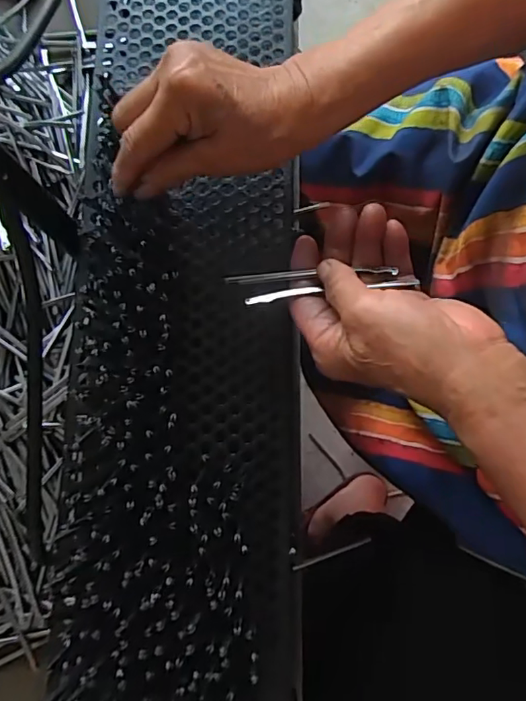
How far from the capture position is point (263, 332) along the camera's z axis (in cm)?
35.9

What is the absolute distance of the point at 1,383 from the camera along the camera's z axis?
44.0 cm

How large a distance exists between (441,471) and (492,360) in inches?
9.05

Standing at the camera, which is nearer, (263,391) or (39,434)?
(263,391)

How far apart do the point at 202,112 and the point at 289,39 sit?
162 mm

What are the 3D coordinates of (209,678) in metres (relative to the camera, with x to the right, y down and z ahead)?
(-0.028, 0.173, 0.318)

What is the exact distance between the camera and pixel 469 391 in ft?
0.831

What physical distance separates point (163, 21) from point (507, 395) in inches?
13.64

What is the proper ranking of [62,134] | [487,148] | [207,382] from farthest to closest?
[62,134] > [487,148] > [207,382]

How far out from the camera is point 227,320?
1.169ft

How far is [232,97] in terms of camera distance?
26.9cm

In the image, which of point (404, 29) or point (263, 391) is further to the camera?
point (263, 391)

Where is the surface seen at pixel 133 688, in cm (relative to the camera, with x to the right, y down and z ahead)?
(-6.9, 17.8, 31.9)

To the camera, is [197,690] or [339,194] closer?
[197,690]

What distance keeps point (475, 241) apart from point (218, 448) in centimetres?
22.7

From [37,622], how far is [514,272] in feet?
1.374

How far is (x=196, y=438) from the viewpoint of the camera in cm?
35.8

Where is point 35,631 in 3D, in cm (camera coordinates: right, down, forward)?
(-16.8, 20.5, 43.8)

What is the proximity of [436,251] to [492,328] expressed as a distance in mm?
194

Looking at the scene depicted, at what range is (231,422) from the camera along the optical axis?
0.358m

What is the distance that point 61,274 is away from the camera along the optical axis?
0.443m

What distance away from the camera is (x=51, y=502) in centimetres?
43.4

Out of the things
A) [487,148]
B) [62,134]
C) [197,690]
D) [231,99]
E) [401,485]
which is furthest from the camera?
[401,485]
